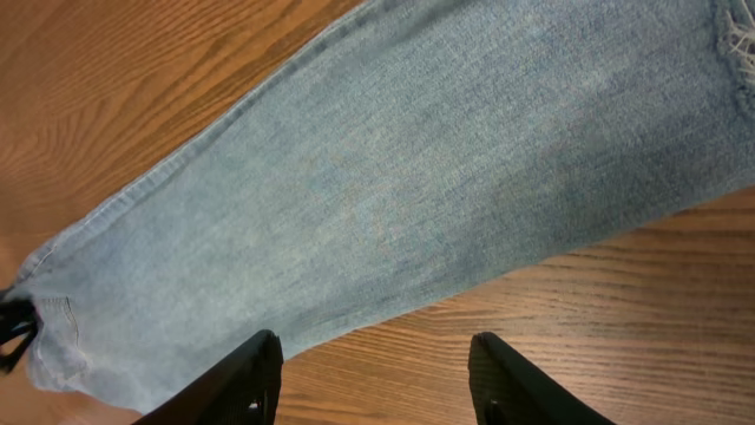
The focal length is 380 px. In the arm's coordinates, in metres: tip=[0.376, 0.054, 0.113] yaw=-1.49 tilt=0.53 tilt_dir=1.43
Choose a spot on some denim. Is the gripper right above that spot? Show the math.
Denim: pixel (476, 133)
Where the gripper would land: (493, 215)
Offset right in the picture ≈ -0.013 m
Offset up in the picture ≈ 0.040 m
Picture right, in the arm's axes = (cos(yaw), sin(yaw)) = (cos(-1.49), sin(-1.49)) = (0.081, -0.997)
Picture up, in the arm's axes = (-sin(yaw), cos(yaw)) = (0.997, 0.081)
Move = offset right × picture right + offset up × picture up = -0.013 × (0.081, -0.997) + 0.040 × (0.997, 0.081) = (0.039, 0.016) m
New position = tip + move = (0.376, 0.054) + (0.039, 0.016) = (0.415, 0.070) m
Length of the move = √(0.039² + 0.016²) = 0.042 m
Lined up (within 0.02 m)? 0.042 ≥ 0.02, so no
